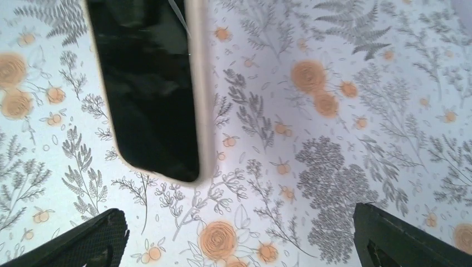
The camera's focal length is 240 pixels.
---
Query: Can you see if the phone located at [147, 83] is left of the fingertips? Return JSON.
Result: {"result": true}
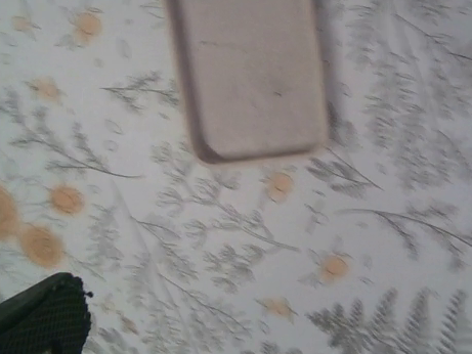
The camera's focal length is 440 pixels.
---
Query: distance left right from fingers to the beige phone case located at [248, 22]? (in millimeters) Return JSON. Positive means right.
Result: {"right_mm": -28}
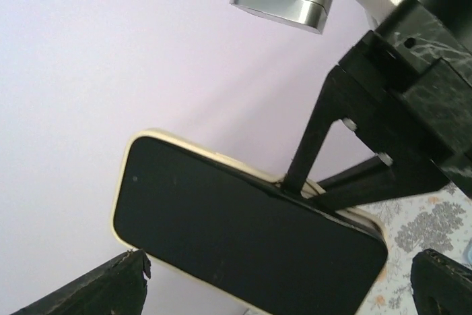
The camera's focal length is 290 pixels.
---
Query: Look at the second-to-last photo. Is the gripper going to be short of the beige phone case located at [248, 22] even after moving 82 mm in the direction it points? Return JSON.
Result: {"result": true}
